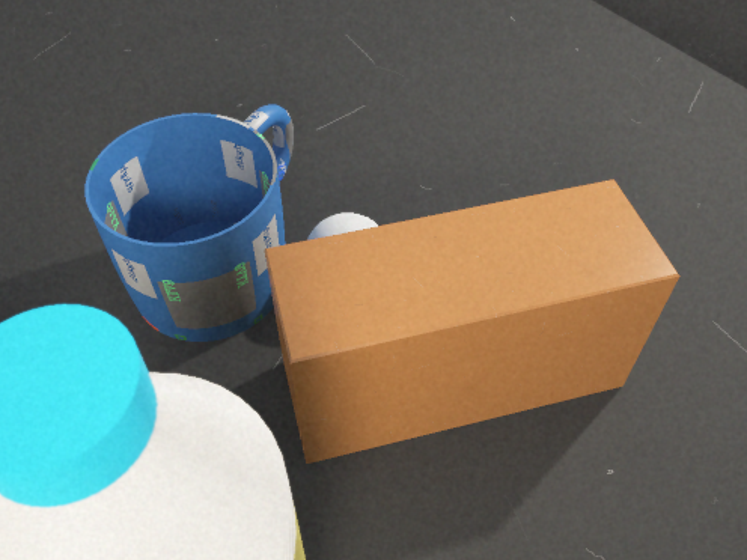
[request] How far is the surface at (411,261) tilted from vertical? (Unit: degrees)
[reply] around 90 degrees
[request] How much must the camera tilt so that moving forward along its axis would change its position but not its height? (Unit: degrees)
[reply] around 52 degrees
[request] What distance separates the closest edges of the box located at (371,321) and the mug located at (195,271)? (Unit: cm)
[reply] around 2.2 cm
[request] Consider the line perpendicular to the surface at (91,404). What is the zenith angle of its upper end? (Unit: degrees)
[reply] around 0 degrees
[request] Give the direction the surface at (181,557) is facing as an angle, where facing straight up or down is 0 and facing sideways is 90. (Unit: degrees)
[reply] around 59 degrees
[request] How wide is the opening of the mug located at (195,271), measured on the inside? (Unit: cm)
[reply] around 7.5 cm
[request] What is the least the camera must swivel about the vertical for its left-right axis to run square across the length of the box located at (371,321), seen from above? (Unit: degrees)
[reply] around 75 degrees
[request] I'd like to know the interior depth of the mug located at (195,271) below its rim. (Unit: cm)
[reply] around 6.7 cm
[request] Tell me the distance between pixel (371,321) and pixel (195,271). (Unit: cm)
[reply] around 8.4 cm
